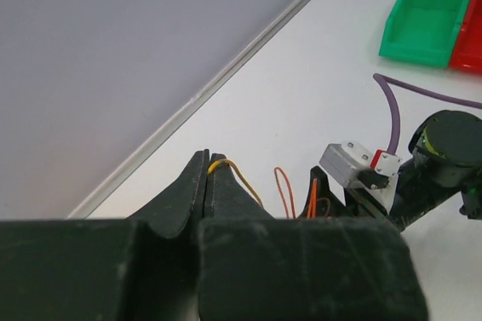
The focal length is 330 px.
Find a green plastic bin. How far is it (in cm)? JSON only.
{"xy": [428, 12], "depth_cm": 71.1}
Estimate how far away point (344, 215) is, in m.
0.387
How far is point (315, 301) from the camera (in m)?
0.029
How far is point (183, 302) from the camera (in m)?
0.069
